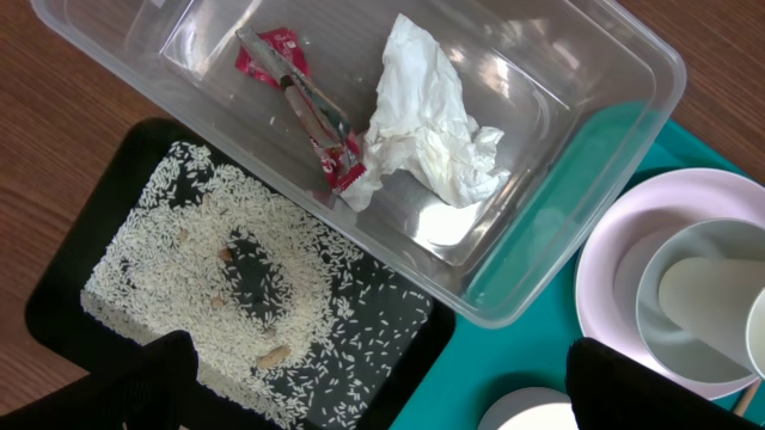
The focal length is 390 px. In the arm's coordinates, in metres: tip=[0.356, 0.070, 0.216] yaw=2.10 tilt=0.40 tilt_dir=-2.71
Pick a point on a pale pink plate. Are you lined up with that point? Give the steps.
Pale pink plate: pixel (689, 196)
Where the gripper would land: (373, 264)
Offset right in the image ≈ 0.255 m
Offset up in the image ≈ 0.040 m
Image right, in the arm's axes = (cos(yaw), sin(yaw)) = (cos(2.10), sin(2.10)) = (-0.505, 0.863)
Image up, in the arm's axes = (-sin(yaw), cos(yaw)) = (-0.863, -0.505)
Move = offset right × image right + offset up × image up = 0.255 × (-0.505, 0.863) + 0.040 × (-0.863, -0.505) = (-0.163, 0.200) m
New position = tip + move = (0.356, 0.070) + (-0.163, 0.200) = (0.193, 0.270) m
Length of the move = √((-0.163)² + 0.200²) = 0.258 m
Lined up (within 0.02 m)? 0.258 ≥ 0.02, so no
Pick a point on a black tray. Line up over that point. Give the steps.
Black tray: pixel (65, 329)
Where the gripper would land: (373, 264)
Offset right in the image ≈ -0.249 m
Offset up in the image ≈ -0.073 m
Image right, in the arm's axes = (cos(yaw), sin(yaw)) = (cos(2.10), sin(2.10)) = (-0.505, 0.863)
Image up, in the arm's axes = (-sin(yaw), cos(yaw)) = (-0.863, -0.505)
Move = offset right × image right + offset up × image up = -0.249 × (-0.505, 0.863) + (-0.073) × (-0.863, -0.505) = (0.189, -0.178) m
New position = tip + move = (0.356, 0.070) + (0.189, -0.178) = (0.545, -0.108) m
Length of the move = √(0.189² + (-0.178)²) = 0.260 m
Lined up to begin with (within 0.02 m)? 0.260 ≥ 0.02, so no
